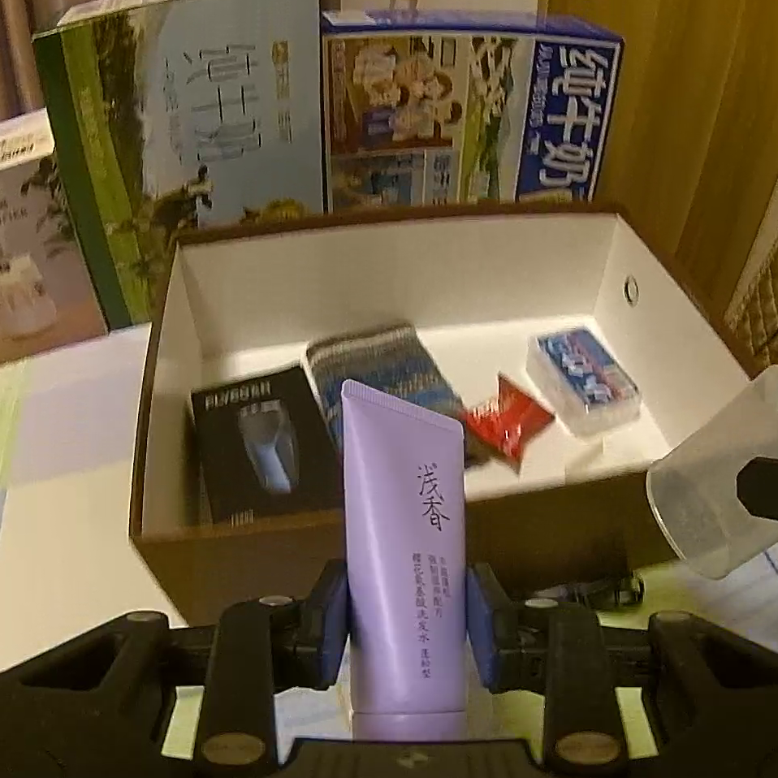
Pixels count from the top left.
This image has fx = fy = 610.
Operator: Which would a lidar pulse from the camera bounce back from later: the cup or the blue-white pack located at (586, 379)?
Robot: the blue-white pack
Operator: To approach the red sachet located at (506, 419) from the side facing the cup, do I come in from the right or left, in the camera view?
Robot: right
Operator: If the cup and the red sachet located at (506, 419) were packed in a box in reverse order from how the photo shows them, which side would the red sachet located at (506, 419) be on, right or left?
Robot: right
